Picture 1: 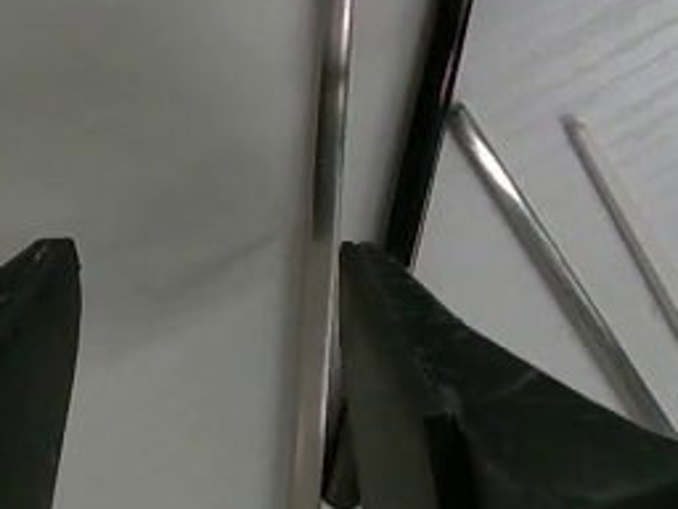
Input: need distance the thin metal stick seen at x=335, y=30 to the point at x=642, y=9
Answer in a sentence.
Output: I get 4.6 cm.
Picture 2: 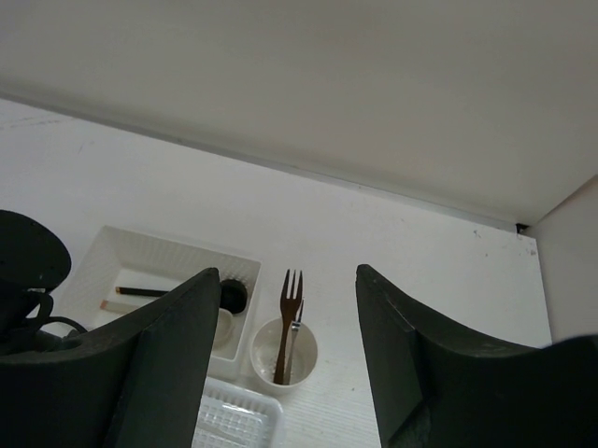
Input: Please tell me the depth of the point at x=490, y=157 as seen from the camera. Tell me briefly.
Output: About 56.5 cm from the camera.
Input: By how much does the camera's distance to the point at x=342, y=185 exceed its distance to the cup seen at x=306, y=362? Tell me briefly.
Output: Roughly 23.8 cm farther from the camera.
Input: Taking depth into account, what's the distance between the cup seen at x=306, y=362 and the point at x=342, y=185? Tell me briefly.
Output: Just about 33.7 cm.
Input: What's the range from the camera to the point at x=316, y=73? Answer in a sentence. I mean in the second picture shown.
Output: It's 51.4 cm away.
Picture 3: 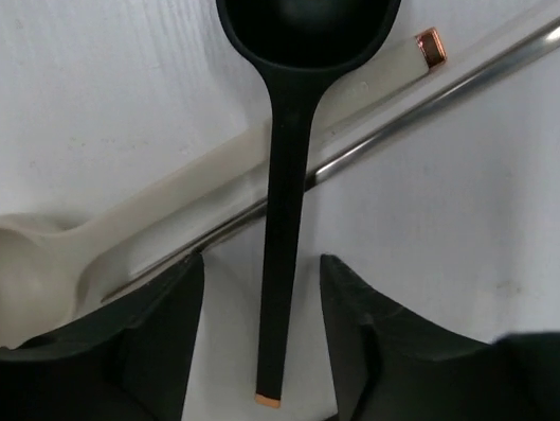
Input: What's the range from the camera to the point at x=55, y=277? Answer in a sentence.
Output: It's roughly 14.5 cm from the lens.
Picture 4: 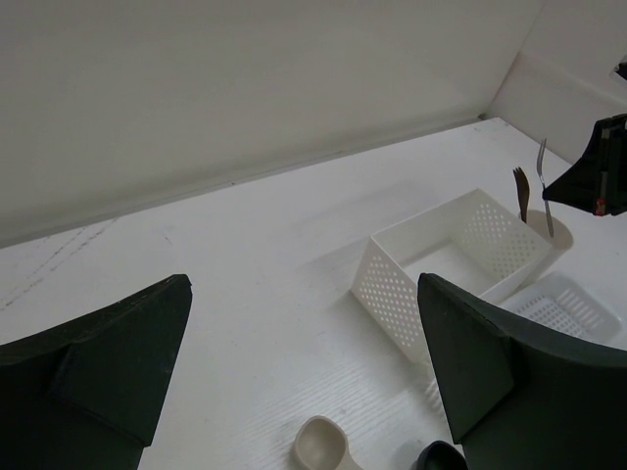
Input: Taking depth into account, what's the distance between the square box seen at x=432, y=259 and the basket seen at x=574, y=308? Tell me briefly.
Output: Just about 19.9 cm.
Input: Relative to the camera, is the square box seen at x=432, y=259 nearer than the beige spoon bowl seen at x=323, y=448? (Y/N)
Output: N
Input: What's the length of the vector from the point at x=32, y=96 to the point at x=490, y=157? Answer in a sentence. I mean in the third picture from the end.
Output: I get 80.7 cm.
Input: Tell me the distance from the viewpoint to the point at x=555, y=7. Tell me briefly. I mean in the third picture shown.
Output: Somewhere near 12.0 cm.
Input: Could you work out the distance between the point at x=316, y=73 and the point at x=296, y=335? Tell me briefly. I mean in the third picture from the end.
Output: Roughly 35.2 cm.
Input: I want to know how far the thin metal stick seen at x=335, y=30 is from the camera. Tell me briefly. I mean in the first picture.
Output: About 15.3 cm from the camera.
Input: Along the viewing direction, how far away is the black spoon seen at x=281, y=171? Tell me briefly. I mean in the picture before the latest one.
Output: Roughly 11.8 cm.
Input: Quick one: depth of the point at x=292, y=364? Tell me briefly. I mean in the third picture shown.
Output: Somewhere near 16.8 cm.
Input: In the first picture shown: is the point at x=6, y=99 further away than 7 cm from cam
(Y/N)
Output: Y
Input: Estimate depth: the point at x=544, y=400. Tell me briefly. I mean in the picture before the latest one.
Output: Estimated at 3.1 cm.
